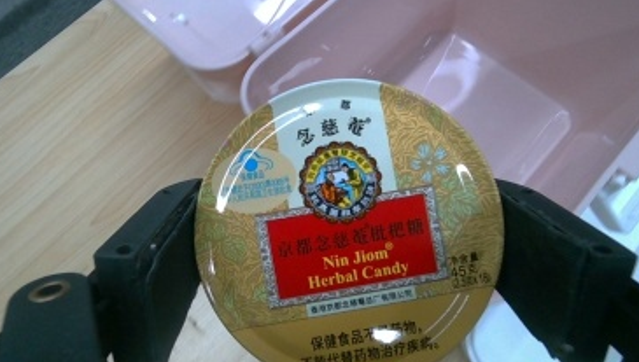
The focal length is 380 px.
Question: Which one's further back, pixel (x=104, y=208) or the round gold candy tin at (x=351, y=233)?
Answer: Pixel (x=104, y=208), it's more distant.

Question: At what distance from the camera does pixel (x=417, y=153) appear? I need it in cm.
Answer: Estimated at 8.2 cm.

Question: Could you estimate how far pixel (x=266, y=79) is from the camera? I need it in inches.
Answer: 7.5 in, roughly.

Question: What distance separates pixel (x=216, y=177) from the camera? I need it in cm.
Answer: That's 8.1 cm.

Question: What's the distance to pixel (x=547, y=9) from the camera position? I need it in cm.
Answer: 26.5 cm or so.

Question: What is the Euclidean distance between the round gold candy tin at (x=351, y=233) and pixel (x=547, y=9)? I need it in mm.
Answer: approx 270 mm

